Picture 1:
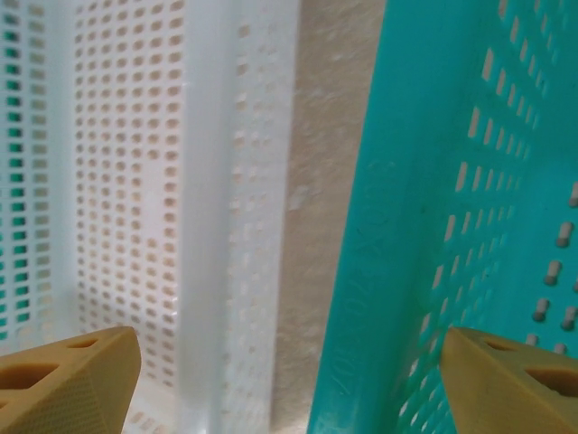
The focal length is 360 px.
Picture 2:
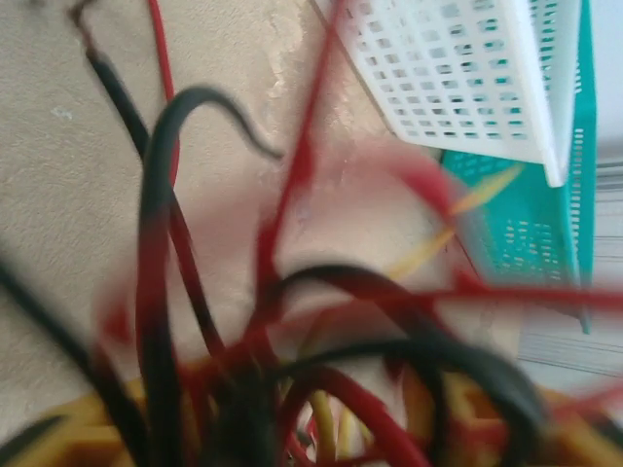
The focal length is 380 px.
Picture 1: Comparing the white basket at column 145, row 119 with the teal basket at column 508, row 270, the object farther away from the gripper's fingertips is the white basket.
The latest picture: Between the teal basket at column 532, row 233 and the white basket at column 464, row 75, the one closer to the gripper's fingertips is the white basket.
